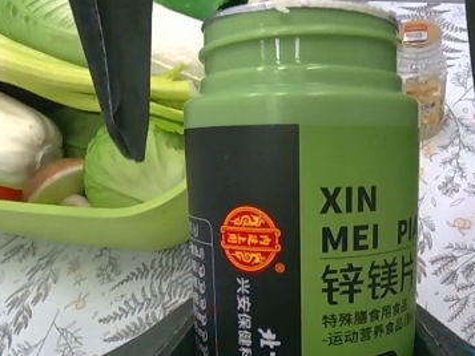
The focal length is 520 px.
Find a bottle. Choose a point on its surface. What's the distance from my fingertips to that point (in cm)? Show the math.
Where the fingertips would meet: at (306, 308), depth ≈ 14.9 cm
Bottle: at (302, 137), depth ≈ 8.8 cm
Forward = object depth − fingertip depth = 8.8 − 14.9 = -6.1 cm
Right of the fingertips ≈ 0.0 cm
Down from the fingertips ≈ -3.6 cm
Distance = √(forward² + right² + down²) = √((-6.1)² + 0.0² + (-3.6)²) = 7.1 cm
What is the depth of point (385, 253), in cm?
9.6
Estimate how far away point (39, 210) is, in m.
0.38
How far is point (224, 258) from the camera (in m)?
0.10
